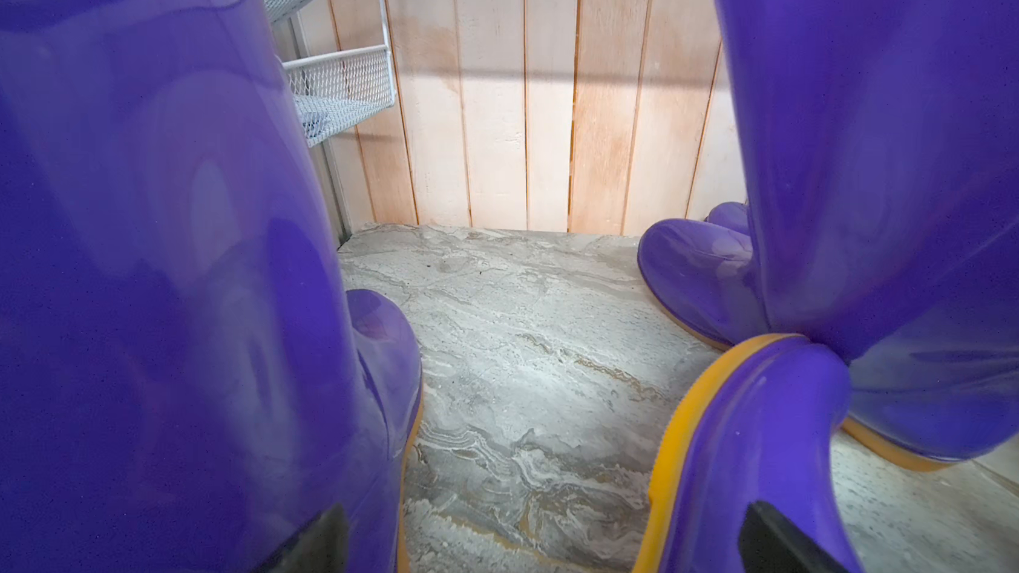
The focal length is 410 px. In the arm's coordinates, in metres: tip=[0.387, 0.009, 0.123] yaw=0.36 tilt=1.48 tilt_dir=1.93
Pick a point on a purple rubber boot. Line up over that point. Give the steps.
Purple rubber boot: pixel (882, 74)
Spot straight below the gripper: below the picture
Offset right in the picture ≈ 0.097 m
Offset up in the picture ≈ 0.075 m
Picture right, in the arm's axes = (cos(yaw), sin(yaw)) = (cos(0.36), sin(0.36)) = (0.936, 0.352)
Picture up, in the arm's axes = (-sin(yaw), cos(yaw)) = (-0.352, 0.936)
Move = offset right × picture right + offset up × picture up = 0.097 × (0.936, 0.352) + 0.075 × (-0.352, 0.936) = (0.064, 0.104) m
New position = tip + move = (0.387, 0.009) + (0.064, 0.104) = (0.451, 0.113) m
Length of the move = √(0.064² + 0.104²) = 0.122 m
Lined up to begin with (within 0.02 m)? 0.122 ≥ 0.02, so no
